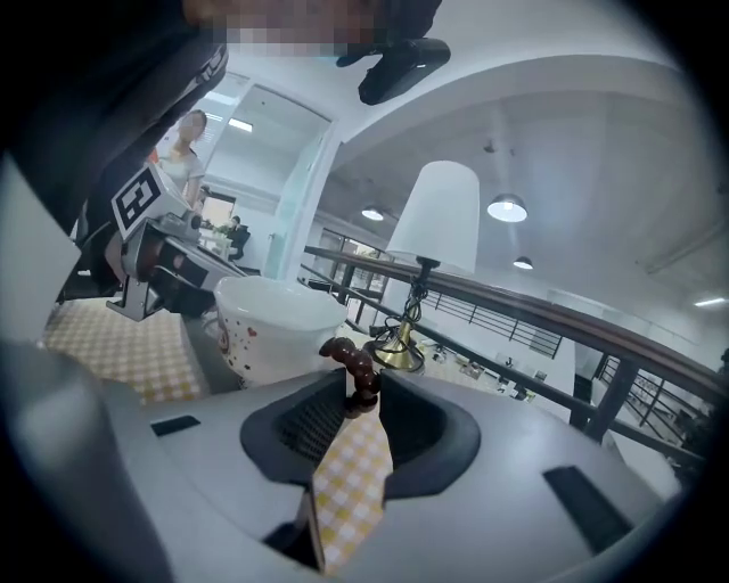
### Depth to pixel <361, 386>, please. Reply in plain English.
Pixel <361, 386> appears at a camera distance of 98 millimetres.

